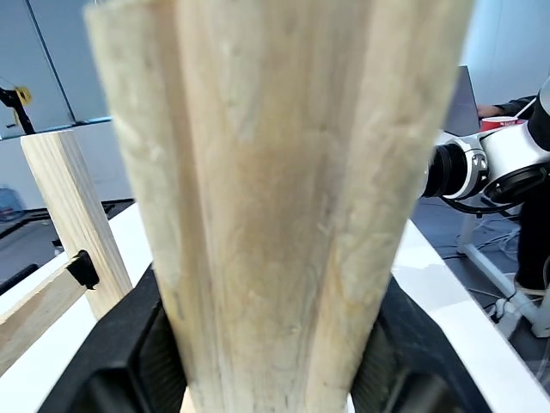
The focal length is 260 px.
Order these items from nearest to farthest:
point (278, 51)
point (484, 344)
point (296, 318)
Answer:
point (278, 51), point (296, 318), point (484, 344)

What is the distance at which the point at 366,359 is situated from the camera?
0.06m

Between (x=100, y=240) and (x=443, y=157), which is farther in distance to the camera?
(x=443, y=157)

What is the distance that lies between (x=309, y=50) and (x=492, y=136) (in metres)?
0.34

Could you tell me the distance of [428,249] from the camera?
0.40m

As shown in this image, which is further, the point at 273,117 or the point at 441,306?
the point at 441,306

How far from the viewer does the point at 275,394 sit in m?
0.07

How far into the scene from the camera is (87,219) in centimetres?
19.3

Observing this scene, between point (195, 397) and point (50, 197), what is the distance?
19.4 cm

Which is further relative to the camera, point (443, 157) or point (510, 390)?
point (443, 157)

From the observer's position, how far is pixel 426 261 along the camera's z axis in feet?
1.23

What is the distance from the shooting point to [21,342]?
0.17m

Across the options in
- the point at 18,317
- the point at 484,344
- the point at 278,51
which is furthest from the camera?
the point at 484,344

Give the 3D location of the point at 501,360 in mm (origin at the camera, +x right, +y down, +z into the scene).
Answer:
(207, 124, 237)

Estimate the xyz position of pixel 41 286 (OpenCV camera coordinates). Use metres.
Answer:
(-0.162, 0.043, 0.181)

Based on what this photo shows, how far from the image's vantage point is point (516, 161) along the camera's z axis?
0.873 ft

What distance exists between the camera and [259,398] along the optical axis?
7.1 centimetres

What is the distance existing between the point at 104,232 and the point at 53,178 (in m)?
0.05

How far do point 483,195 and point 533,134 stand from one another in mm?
73

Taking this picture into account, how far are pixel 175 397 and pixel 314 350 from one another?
3.6 centimetres

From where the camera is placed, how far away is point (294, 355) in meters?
0.06

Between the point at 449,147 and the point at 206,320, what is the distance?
33.8 centimetres

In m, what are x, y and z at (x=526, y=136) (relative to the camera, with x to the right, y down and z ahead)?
(0.256, -0.091, 0.264)
